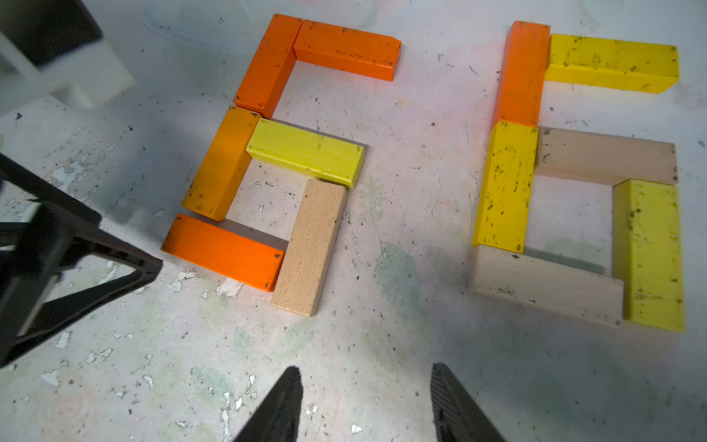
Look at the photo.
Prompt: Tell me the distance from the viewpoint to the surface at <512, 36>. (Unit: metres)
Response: ~0.210 metres

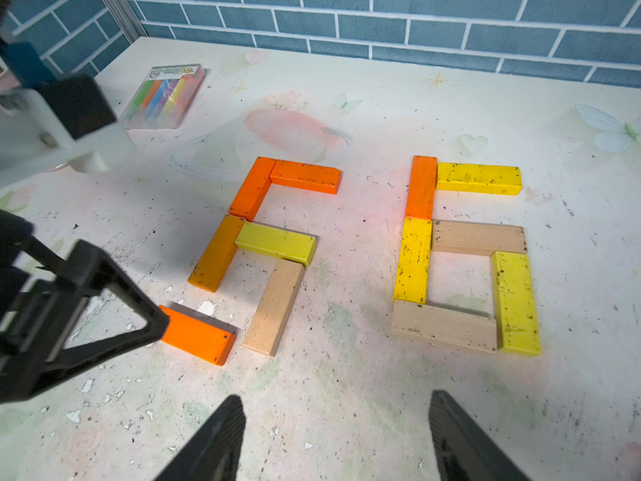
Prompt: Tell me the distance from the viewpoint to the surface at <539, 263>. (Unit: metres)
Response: ~0.268 metres

